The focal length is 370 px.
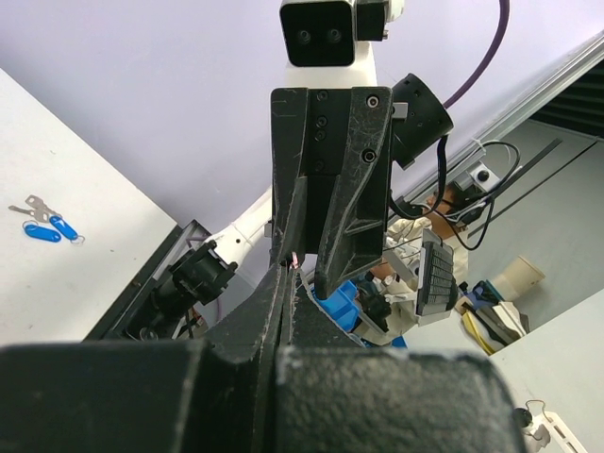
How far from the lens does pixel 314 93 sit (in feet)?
0.706

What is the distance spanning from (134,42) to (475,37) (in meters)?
0.678

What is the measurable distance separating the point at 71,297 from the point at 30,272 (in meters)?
0.059

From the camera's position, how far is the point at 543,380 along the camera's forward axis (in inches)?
80.00

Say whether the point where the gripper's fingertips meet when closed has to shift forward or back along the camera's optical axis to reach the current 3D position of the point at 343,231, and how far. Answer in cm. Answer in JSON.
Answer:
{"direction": "forward", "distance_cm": 3.3}

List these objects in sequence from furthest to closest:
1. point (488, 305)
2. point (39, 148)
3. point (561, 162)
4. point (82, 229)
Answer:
1. point (561, 162)
2. point (488, 305)
3. point (39, 148)
4. point (82, 229)

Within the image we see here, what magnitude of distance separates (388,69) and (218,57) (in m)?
0.345

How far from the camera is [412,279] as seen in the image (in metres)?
0.931

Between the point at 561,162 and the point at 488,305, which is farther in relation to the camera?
the point at 561,162

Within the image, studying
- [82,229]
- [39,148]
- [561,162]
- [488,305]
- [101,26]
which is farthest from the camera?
[561,162]

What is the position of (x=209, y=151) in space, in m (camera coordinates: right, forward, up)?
(-0.199, 0.820, 0.175)

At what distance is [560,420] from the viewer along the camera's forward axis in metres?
0.785

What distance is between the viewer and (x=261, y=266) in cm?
93.1

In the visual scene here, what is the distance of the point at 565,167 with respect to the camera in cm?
343.9

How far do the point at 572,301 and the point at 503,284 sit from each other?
0.443 meters

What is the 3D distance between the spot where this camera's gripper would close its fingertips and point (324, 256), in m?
0.022

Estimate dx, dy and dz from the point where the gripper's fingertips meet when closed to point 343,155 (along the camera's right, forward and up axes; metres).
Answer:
(0.029, 0.058, 0.059)

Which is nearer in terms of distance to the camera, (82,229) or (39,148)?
(82,229)

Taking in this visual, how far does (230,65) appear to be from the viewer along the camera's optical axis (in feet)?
2.469

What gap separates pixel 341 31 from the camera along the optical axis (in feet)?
0.682

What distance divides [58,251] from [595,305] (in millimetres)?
2663

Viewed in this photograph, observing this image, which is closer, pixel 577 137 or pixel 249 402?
pixel 249 402

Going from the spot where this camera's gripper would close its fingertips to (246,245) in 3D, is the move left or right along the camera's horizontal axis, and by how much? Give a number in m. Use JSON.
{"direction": "left", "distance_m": 0.077}

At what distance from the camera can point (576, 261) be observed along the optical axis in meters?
2.677

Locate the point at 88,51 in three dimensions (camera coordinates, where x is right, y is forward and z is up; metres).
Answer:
(-0.430, 0.745, 0.364)

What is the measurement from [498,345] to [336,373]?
2.800m

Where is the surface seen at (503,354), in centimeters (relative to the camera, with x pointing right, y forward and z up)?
(127.9, 231.0, -77.7)
